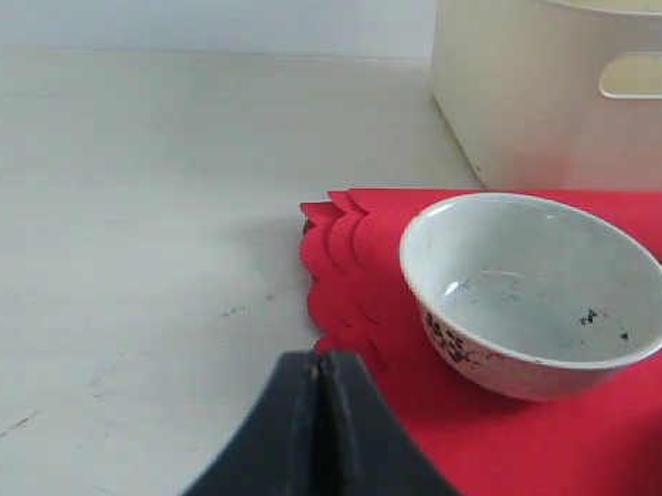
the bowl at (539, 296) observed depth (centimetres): 37
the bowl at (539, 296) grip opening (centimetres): 11
